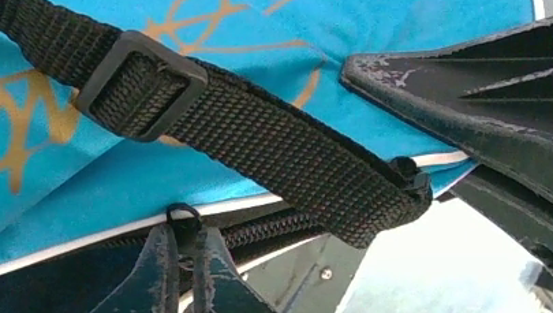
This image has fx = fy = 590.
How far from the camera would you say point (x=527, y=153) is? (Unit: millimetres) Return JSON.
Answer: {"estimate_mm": 166}
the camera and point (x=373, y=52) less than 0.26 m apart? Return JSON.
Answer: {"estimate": true}
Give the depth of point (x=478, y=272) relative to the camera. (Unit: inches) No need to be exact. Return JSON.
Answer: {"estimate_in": 27}
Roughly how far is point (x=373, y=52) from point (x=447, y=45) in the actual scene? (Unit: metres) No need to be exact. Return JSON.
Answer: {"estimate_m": 0.03}
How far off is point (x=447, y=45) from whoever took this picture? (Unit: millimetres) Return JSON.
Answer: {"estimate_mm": 217}
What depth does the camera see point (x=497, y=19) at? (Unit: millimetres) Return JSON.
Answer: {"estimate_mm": 225}
